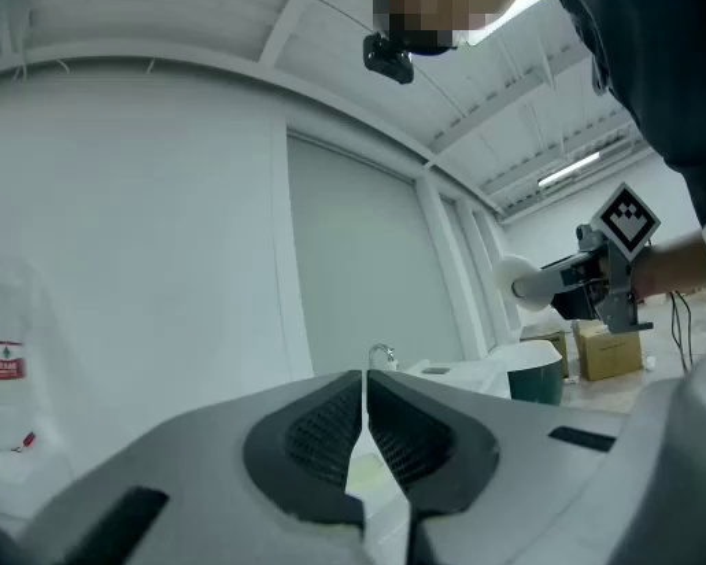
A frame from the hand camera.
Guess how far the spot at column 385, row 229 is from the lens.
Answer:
162.6 cm
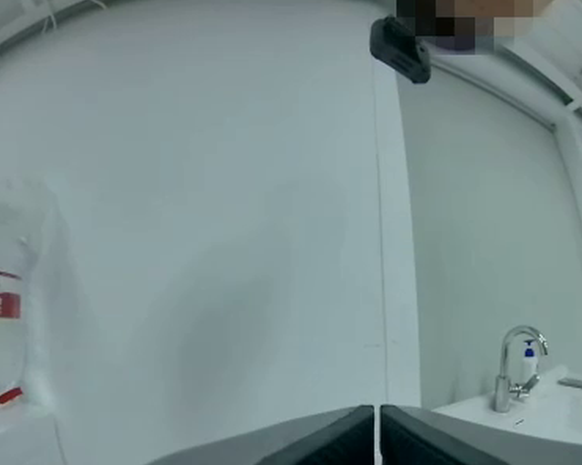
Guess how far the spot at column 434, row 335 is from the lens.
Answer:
62.6 cm
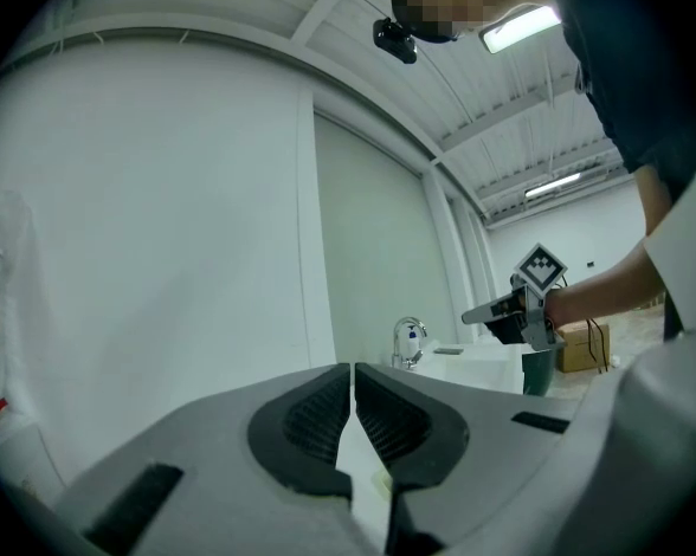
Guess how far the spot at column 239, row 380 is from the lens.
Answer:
37.9 cm
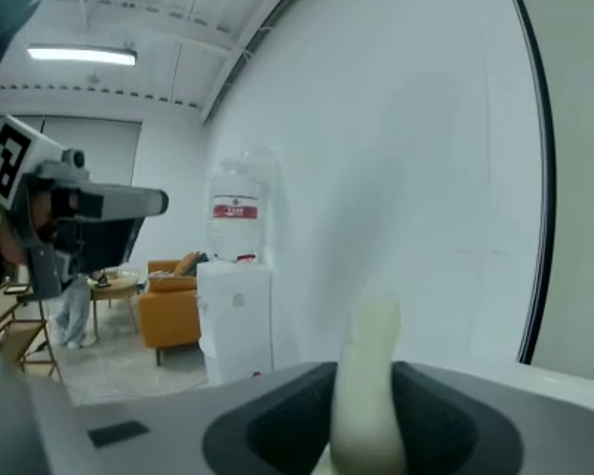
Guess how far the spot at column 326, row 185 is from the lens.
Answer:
72.6 cm
